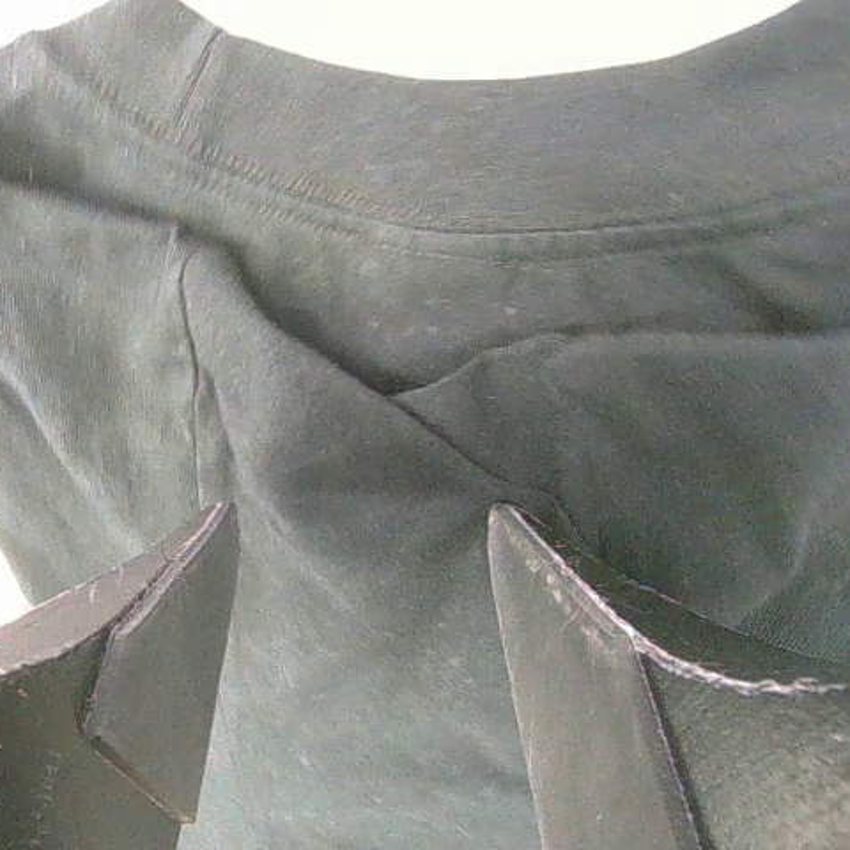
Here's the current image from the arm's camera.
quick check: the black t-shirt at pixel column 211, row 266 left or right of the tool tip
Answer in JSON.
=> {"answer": "left"}
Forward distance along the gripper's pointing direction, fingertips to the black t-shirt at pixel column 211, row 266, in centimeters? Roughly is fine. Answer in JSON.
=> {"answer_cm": 4}
